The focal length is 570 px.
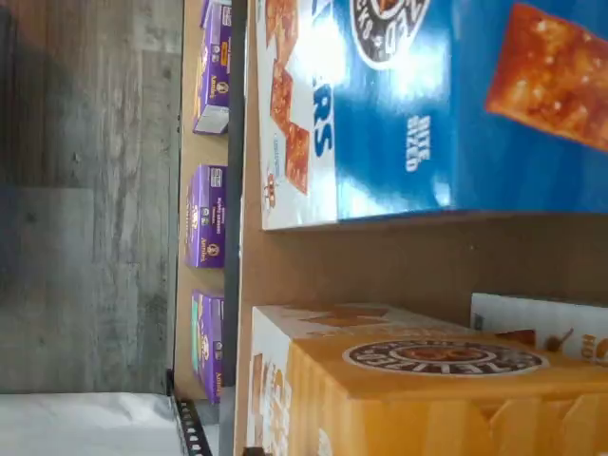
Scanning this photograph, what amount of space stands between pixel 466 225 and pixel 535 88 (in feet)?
0.82

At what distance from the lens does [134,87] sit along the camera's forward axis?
101.1 cm

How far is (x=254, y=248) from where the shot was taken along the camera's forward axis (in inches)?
12.78

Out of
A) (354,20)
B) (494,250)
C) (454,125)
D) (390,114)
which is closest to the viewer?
(454,125)

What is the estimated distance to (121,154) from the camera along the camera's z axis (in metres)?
1.00

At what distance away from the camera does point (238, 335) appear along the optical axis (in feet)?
1.07

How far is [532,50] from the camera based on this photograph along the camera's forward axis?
12.5cm

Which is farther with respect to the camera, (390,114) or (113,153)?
(113,153)

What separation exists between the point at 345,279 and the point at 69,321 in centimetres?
77.2

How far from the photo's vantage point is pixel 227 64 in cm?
78.0

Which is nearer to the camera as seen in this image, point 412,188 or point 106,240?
point 412,188

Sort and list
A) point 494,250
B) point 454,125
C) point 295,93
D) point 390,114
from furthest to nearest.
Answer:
1. point 494,250
2. point 295,93
3. point 390,114
4. point 454,125

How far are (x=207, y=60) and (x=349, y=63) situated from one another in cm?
64.2

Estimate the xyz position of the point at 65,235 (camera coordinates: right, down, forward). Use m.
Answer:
(-0.417, -0.006, 0.973)

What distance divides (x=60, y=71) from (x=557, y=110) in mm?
1012

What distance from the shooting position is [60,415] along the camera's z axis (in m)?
0.91

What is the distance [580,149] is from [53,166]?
0.98 m

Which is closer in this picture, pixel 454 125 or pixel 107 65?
pixel 454 125

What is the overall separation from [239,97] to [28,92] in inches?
29.81

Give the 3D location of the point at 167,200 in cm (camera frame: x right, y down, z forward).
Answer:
(-25.8, -6.7, 102.2)

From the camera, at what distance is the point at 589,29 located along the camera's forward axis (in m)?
0.13

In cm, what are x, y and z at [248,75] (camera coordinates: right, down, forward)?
(-3.6, -9.2, 32.6)

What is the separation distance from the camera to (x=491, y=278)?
0.37 m
